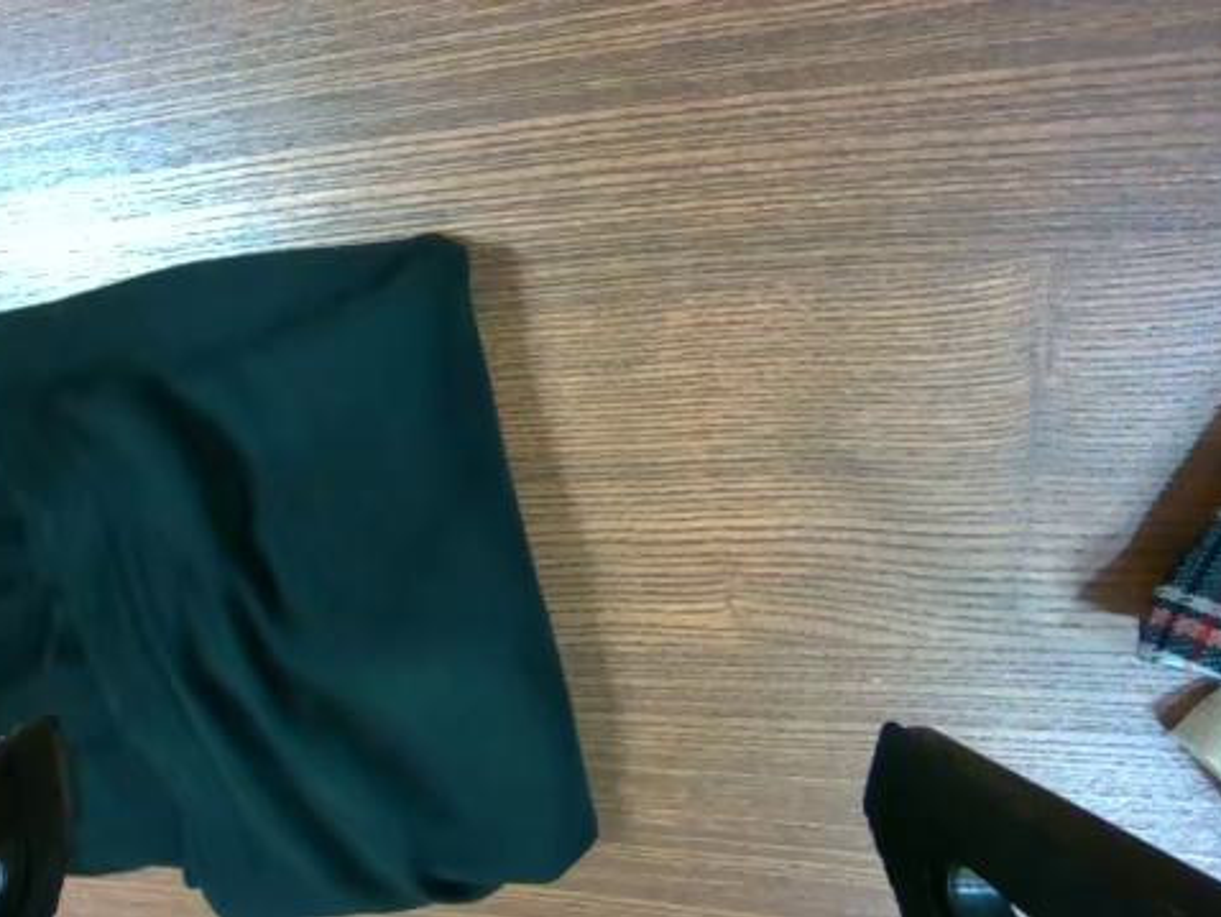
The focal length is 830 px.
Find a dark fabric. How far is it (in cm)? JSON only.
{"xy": [121, 509], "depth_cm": 25.9}
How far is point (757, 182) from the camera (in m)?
0.21
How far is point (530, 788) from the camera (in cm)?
25.0
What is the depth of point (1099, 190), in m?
0.20
